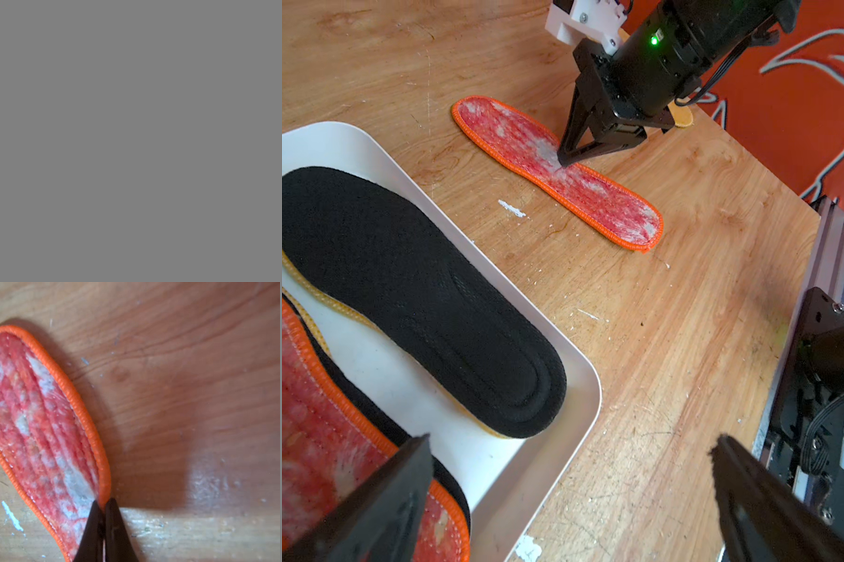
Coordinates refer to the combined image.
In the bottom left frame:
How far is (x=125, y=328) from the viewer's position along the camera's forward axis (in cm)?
7.9

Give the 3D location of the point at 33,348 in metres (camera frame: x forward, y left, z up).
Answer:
(0.076, 0.060, 0.039)

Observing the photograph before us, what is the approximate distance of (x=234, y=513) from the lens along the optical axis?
9.9 centimetres

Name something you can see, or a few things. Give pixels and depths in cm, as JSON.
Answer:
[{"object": "red-white insole", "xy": [40, 427], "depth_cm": 8.7}]

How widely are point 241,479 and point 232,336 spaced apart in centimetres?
6.5

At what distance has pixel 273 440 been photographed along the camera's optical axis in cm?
9.0

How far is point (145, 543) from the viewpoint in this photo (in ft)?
0.35

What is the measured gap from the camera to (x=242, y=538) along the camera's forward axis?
102mm

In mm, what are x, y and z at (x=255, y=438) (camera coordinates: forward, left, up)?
(90, -53, -7)

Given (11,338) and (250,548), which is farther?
(250,548)

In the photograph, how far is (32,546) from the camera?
0.12 meters

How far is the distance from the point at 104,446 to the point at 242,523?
83 mm

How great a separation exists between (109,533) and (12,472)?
8.2 centimetres

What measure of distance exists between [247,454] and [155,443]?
1.72 inches

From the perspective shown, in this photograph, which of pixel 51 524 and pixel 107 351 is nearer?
pixel 107 351

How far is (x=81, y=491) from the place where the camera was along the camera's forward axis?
0.307ft

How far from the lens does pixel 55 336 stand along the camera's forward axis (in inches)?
3.13

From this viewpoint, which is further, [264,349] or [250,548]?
[250,548]
